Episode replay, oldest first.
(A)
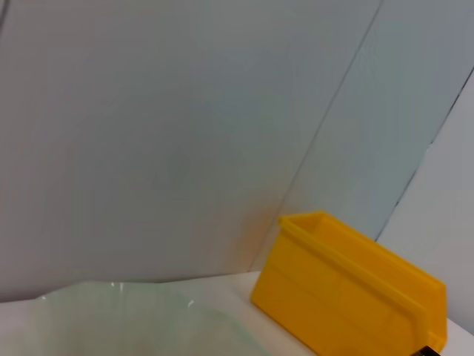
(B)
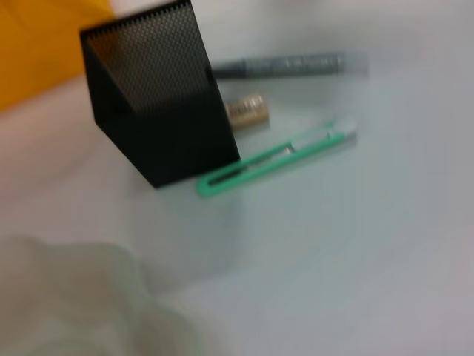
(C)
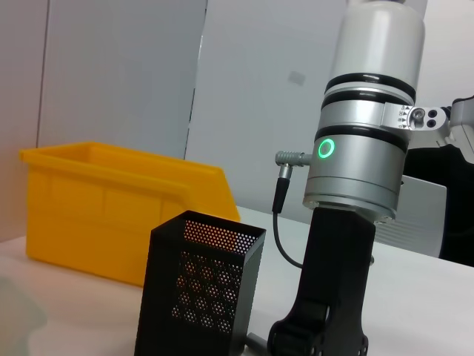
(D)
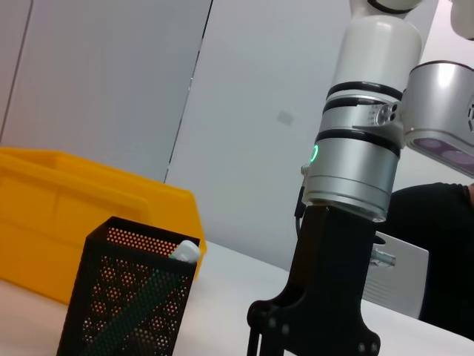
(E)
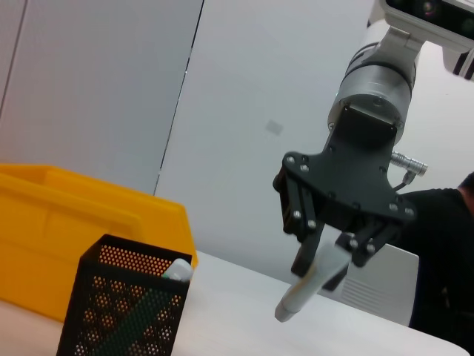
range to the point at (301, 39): 85.3 centimetres
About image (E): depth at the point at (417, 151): 183.2 centimetres
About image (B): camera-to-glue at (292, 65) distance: 38.3 centimetres
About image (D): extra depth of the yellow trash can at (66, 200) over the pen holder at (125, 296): 13.7 centimetres
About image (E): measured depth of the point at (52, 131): 60.1 centimetres
